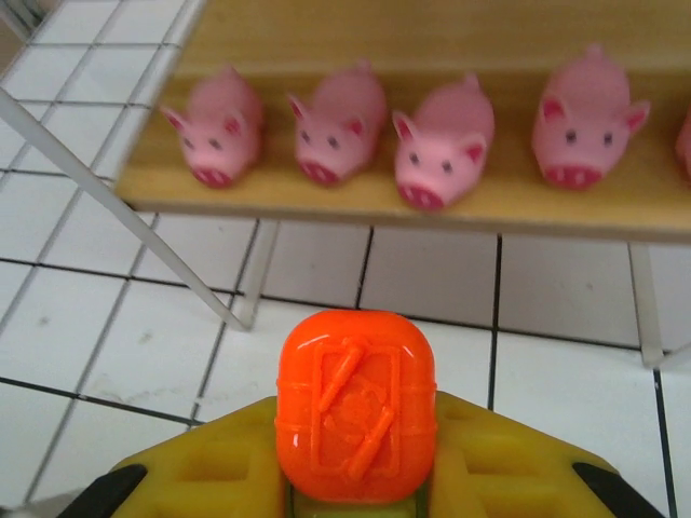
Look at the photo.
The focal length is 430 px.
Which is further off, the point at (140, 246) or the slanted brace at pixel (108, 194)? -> The point at (140, 246)
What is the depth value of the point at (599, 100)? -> About 14.1 cm
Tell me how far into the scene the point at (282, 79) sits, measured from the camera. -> About 20.7 cm
